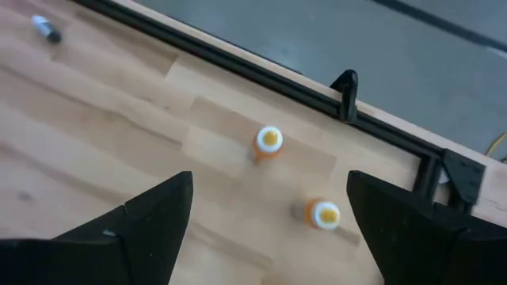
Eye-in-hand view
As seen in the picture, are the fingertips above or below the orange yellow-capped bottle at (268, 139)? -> In the picture, the fingertips are below the orange yellow-capped bottle at (268, 139).
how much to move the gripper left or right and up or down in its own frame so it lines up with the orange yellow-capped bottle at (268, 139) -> Move 0.5 cm to the right and 3.8 cm down.
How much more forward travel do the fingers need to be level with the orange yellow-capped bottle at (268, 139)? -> It's 15.7 cm.
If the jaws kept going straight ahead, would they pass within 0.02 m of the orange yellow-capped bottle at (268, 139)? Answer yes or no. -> no
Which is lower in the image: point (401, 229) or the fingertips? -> In the image, point (401, 229) appears lower than the fingertips.
